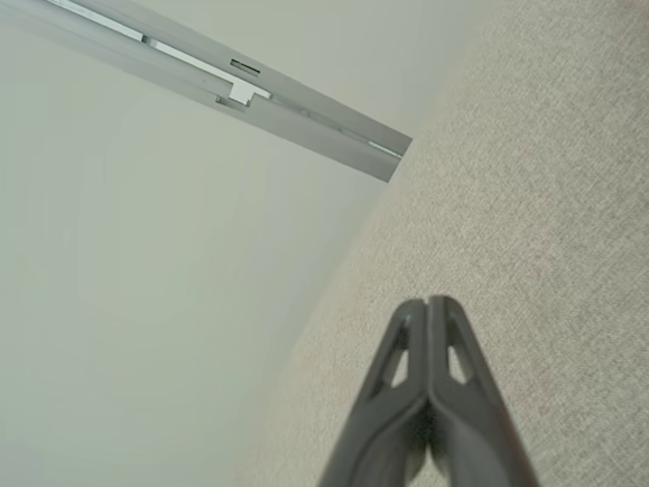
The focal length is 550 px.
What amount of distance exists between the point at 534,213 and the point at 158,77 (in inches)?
20.60

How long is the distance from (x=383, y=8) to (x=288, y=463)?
0.472 m

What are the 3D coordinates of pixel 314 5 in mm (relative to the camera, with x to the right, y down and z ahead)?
(-9, -253, 610)

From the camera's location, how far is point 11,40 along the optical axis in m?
0.577

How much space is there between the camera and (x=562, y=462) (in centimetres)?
16.4

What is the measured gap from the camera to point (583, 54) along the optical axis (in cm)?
22.1

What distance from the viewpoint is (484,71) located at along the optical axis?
304 millimetres

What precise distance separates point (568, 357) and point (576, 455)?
3.1 cm

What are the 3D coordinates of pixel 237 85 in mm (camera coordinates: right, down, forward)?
(-96, -177, 656)

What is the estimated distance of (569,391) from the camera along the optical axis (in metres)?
0.169

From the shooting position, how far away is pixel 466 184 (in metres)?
0.274

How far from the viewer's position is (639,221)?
0.165 metres

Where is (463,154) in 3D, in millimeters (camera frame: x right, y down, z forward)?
(74, -47, 291)

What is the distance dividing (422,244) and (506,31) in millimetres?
125

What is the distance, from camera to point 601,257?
0.175 metres

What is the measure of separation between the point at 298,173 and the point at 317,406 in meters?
0.379

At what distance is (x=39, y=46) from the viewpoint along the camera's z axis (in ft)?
1.911

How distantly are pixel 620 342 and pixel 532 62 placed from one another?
0.508 ft
